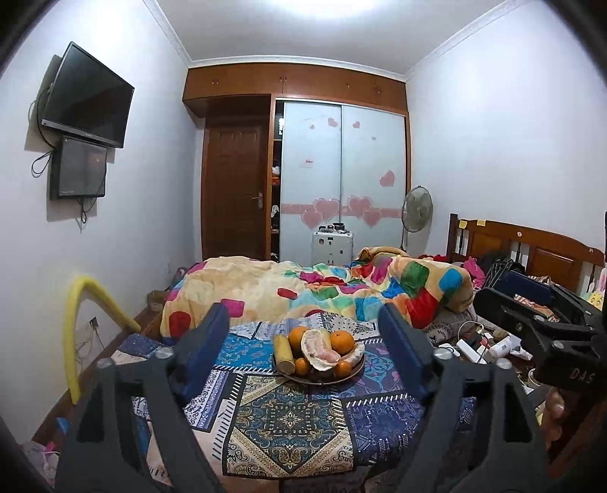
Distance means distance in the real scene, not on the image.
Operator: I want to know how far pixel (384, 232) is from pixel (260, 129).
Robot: 1.97 metres
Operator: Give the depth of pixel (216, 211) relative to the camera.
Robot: 2.80 metres
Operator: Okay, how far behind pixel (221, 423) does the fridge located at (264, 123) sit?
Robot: not found
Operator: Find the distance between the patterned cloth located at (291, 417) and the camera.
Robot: 0.30 metres
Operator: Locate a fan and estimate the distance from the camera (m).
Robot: (417, 212), 1.89 metres
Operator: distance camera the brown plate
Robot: 0.40 metres
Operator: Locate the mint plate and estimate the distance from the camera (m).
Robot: no mint plate in view
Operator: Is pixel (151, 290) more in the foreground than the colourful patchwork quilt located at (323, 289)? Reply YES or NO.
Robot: NO
